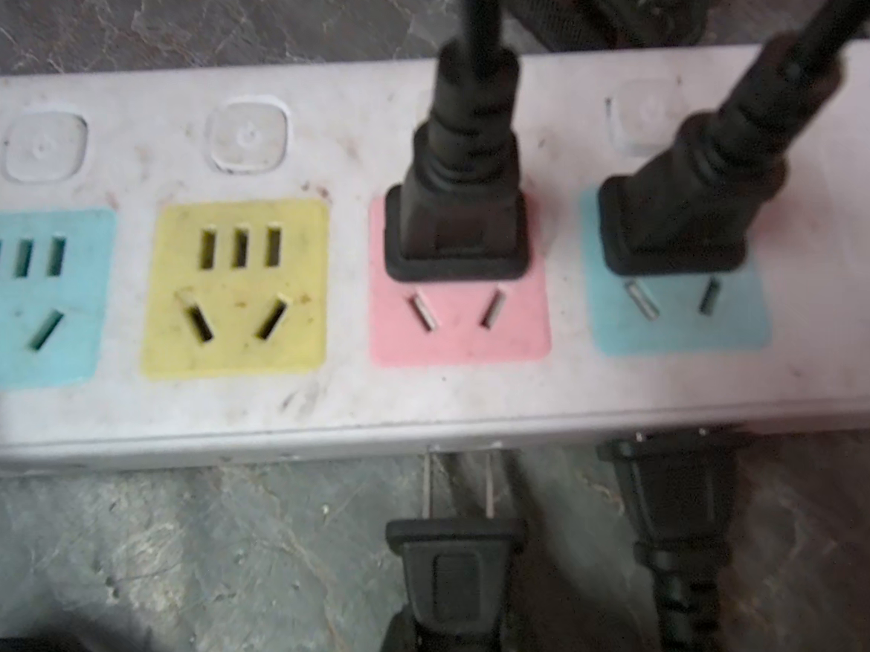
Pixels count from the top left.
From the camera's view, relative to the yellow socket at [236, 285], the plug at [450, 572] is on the right.
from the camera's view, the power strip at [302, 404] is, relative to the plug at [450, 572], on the left.
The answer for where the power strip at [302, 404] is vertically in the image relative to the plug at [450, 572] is up.
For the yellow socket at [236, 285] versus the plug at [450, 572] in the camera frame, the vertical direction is up.
